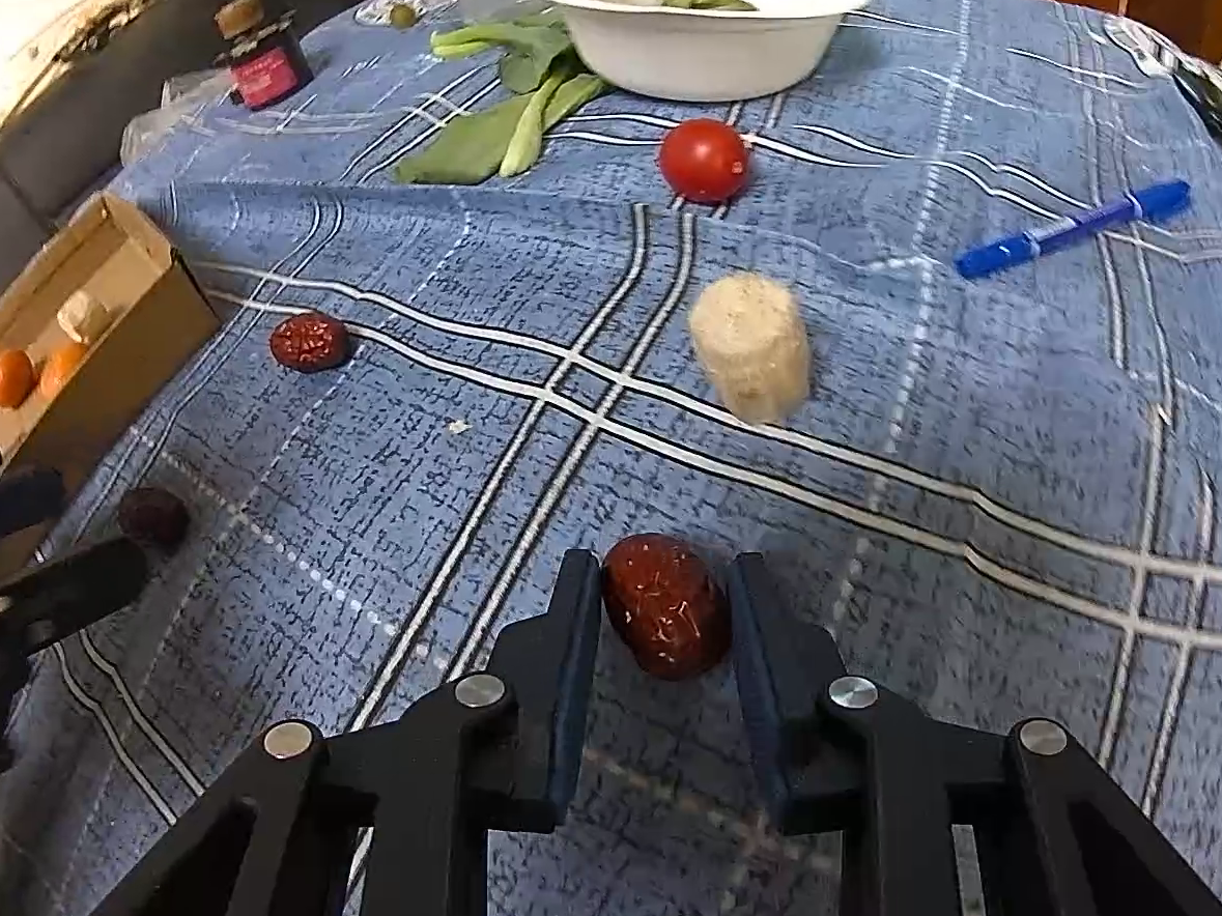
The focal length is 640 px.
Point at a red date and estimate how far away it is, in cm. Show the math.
Pixel: (666, 606)
Edge pixels: (615, 629), (716, 581)
Span in pixels = √((716 - 615)² + (629 - 581)²) = 112 px
Physical span ≈ 2.1 cm
Depth = focal length × physical span / span in pixels = 640 × 2.1 / 112 = 12.0 cm
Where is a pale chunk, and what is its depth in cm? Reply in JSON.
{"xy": [751, 347], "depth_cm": 13.5}
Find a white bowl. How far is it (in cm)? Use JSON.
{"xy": [698, 16], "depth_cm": 19.5}
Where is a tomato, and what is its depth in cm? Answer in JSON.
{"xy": [705, 161], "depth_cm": 19.7}
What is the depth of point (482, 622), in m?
0.133
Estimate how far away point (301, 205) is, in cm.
24.6
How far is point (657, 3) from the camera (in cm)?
27.6
